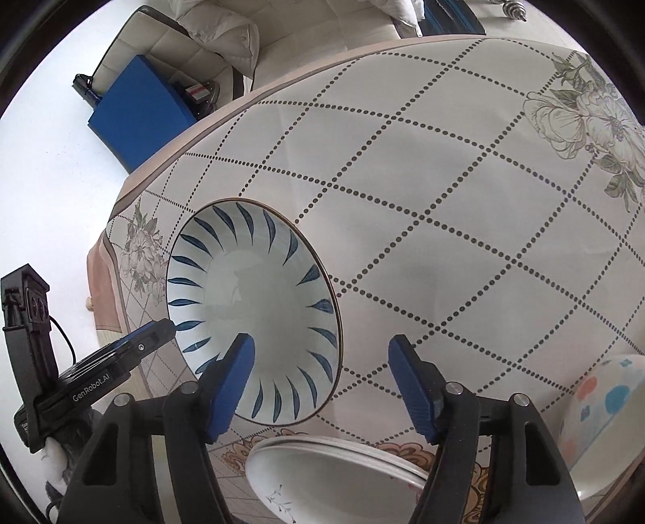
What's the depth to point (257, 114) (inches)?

6.8in

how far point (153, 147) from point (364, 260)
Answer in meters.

0.797m

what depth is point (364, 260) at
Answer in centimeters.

15.1cm

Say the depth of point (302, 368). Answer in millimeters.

176mm

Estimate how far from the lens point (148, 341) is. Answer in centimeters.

15.4cm

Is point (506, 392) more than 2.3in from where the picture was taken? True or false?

true

